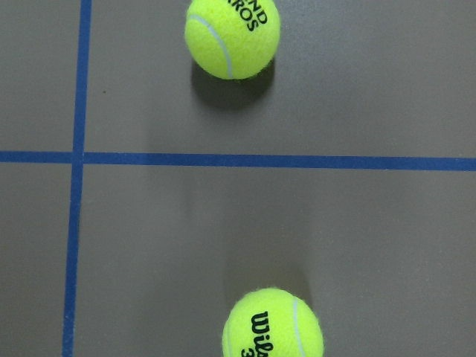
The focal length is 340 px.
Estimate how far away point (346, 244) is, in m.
0.273
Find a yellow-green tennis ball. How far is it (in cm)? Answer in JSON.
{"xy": [232, 35], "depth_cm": 22.3}
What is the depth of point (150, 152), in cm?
28.9
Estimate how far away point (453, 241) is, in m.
0.266
